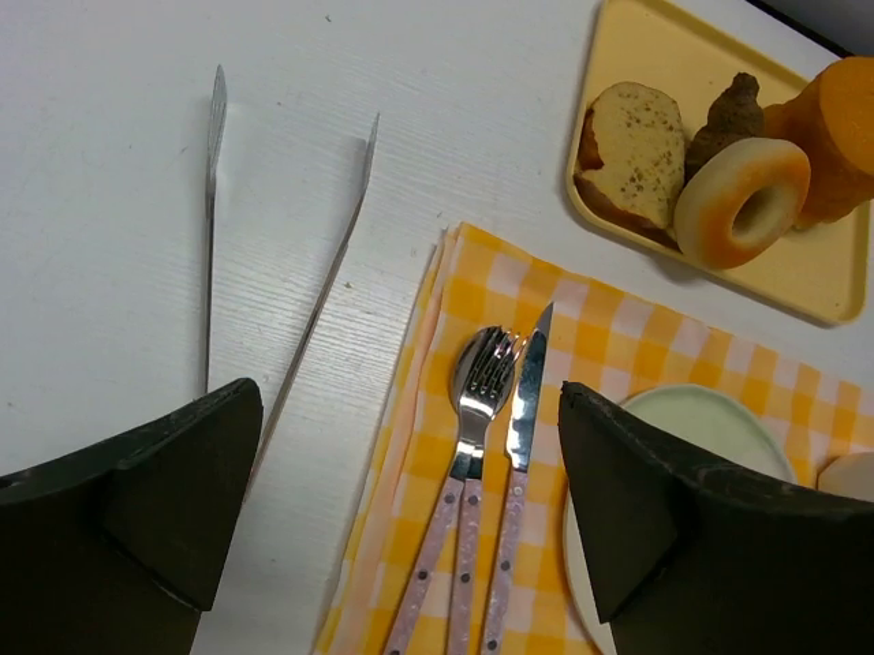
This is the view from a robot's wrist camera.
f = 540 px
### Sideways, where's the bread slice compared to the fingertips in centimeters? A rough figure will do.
16 cm right

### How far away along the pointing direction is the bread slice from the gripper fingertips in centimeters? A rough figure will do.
28 cm

